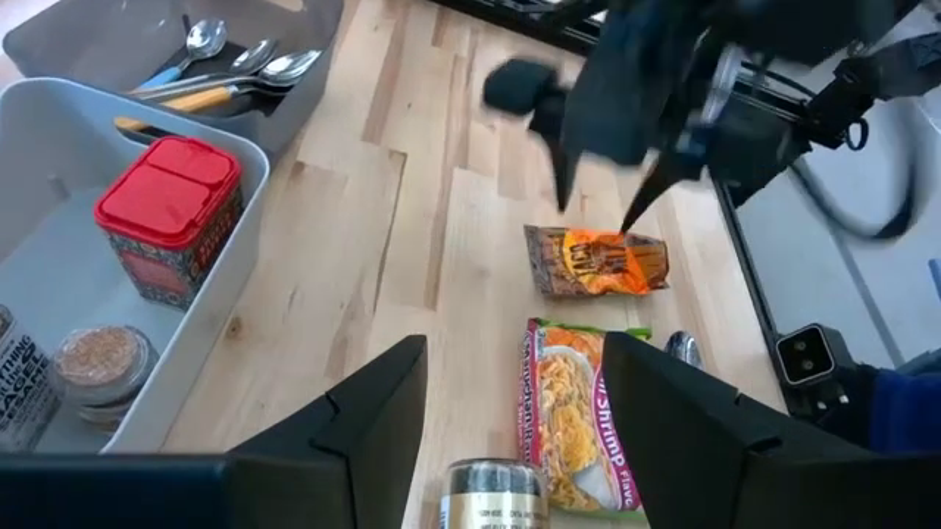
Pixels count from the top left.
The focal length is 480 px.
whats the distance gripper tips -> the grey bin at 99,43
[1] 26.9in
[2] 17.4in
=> 2
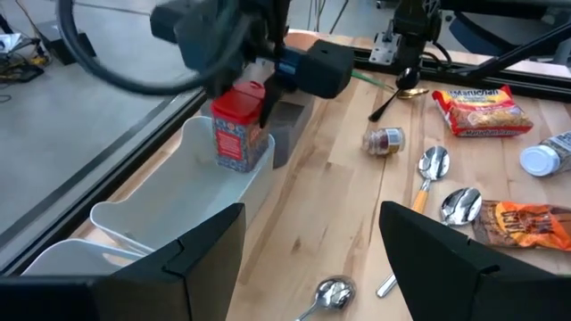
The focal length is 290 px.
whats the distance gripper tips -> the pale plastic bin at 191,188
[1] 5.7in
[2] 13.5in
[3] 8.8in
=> 2
